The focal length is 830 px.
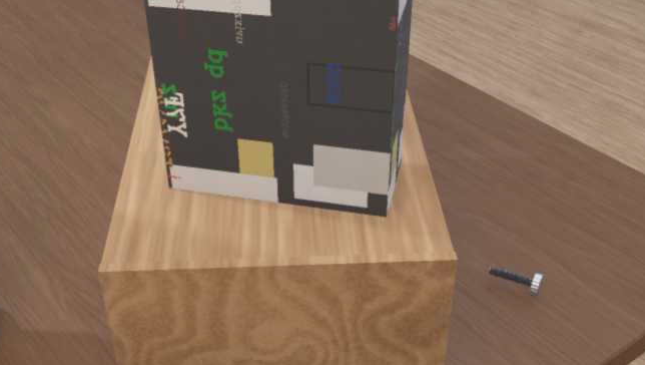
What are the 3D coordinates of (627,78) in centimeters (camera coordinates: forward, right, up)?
(242.8, 87.1, 29.6)

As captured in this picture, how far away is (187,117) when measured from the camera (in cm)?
51.7

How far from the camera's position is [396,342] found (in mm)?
530

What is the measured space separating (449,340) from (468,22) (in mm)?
2183

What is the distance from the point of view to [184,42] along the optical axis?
0.487 m

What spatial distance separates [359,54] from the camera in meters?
0.467

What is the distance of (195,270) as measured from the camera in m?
0.486

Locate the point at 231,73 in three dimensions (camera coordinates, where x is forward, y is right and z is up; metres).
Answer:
(0.492, -0.054, 0.064)

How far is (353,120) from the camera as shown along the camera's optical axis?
0.492 m

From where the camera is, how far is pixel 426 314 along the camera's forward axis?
51.7 cm

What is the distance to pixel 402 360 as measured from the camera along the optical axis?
0.540 metres

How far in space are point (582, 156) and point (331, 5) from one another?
556 mm

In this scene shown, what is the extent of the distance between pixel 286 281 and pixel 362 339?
0.069m

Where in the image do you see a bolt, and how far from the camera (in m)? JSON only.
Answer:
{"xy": [519, 279], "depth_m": 0.746}
